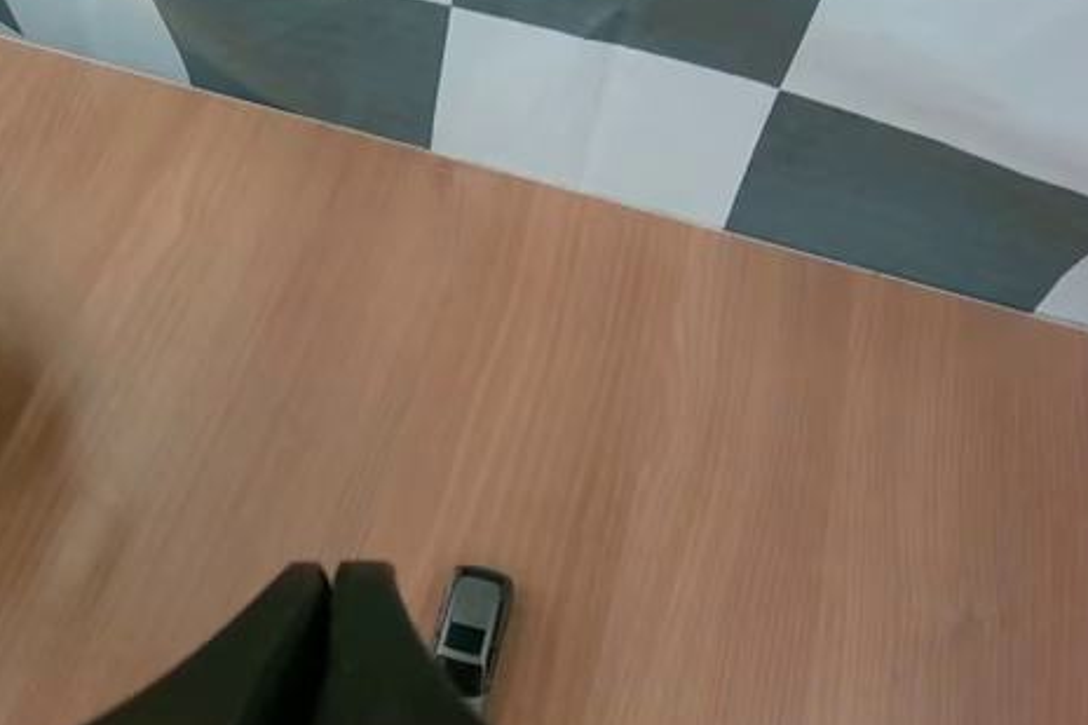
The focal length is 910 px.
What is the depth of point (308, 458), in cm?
39.7
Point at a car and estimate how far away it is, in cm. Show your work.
Position in the image: (477, 604)
Opposite edges: (436, 629), (499, 645)
Size in pixels = √((499 - 436)² + (645 - 629)²) = 65 px
Actual size ≈ 2.5 cm
Distance from the camera = focal length × actual size / size in pixels = 910 × 2.5 / 65 = 35.0 cm
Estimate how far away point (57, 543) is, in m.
0.37
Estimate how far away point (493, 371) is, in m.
0.42
